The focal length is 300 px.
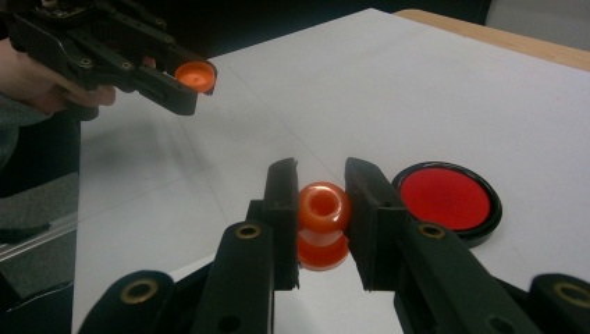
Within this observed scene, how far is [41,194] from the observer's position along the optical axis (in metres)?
1.321

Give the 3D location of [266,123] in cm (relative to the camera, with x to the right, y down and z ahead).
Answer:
(-2.9, -4.5, 31.6)

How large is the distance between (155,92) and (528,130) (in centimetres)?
30.1

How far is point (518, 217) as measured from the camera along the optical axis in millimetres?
198

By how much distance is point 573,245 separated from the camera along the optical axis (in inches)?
7.06

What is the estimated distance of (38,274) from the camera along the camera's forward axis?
102.6cm

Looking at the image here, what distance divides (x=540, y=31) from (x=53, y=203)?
222.0 cm

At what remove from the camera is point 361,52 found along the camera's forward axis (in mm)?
415

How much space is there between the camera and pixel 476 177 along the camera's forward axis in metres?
0.209

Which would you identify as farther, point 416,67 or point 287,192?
point 416,67

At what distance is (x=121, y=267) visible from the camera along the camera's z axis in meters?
0.208

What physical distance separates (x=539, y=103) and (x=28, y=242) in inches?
59.92

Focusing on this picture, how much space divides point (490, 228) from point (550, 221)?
4.8cm

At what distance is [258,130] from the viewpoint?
31.0 cm

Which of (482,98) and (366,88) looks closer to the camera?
(482,98)

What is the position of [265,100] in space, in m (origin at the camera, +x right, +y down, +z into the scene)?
(-0.034, -0.076, 0.350)

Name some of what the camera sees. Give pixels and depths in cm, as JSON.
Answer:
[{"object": "small orange bottle", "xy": [323, 221], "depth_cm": 8.2}]

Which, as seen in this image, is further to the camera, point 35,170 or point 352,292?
point 35,170
